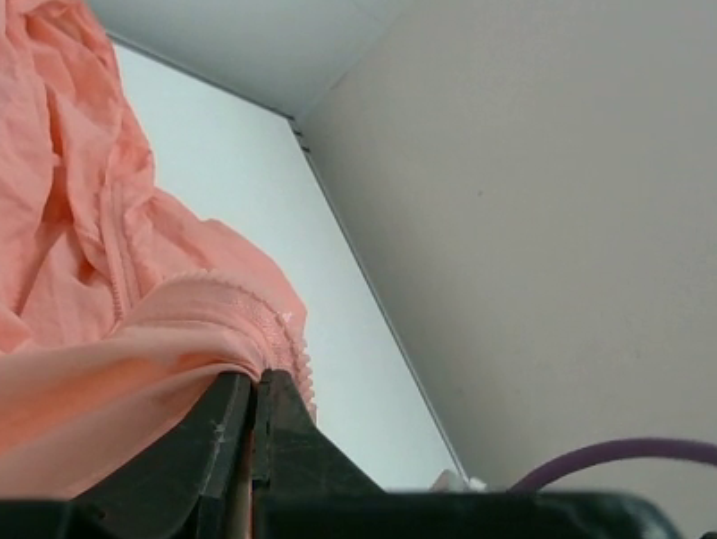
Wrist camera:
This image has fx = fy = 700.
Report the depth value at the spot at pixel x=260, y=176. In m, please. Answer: Roughly 0.771 meters
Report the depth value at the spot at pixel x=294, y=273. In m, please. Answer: Roughly 0.702 meters
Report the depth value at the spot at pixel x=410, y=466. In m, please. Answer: Roughly 0.646 meters
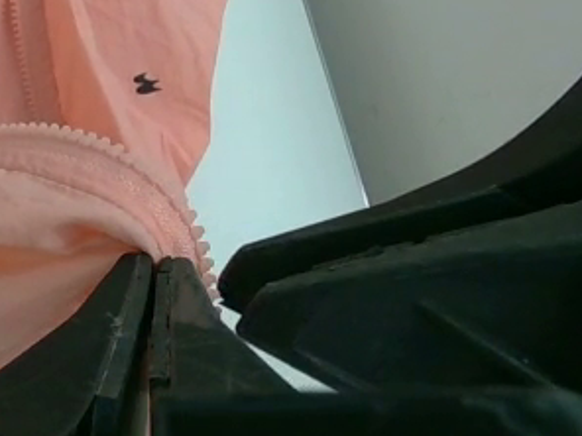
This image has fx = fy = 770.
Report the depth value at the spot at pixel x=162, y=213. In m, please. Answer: Roughly 0.143 meters
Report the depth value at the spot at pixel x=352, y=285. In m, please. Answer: Roughly 0.148 meters
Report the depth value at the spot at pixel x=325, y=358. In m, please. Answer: Roughly 0.152 meters
